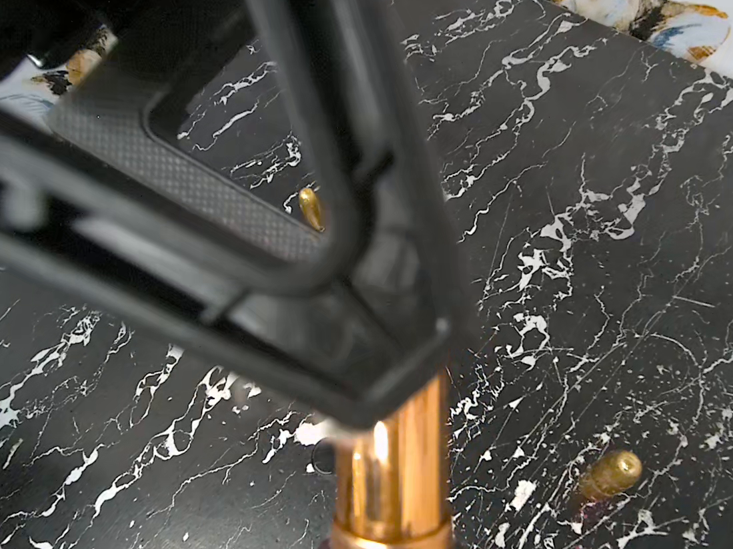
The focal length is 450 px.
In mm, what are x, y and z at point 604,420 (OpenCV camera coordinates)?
(165, 94, 293)

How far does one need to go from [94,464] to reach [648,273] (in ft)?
1.48

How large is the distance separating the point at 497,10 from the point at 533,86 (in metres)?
0.13

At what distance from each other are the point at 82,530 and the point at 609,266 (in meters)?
0.44

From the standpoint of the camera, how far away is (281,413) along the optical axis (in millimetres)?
340

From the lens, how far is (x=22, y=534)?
33.4 centimetres

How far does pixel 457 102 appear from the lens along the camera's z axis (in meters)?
0.47

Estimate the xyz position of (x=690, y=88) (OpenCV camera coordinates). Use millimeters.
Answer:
(311, -165, 419)

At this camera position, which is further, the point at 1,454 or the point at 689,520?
the point at 1,454

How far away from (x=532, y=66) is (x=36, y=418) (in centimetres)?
55.1

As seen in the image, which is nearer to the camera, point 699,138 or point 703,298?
point 703,298

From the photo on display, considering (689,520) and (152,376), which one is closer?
(689,520)

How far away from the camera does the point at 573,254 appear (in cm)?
35.9

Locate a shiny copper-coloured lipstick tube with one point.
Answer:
(391, 502)

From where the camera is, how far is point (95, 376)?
389mm

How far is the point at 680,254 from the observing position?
34.1cm

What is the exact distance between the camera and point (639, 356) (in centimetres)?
30.9

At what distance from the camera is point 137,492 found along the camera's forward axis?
13.08 inches
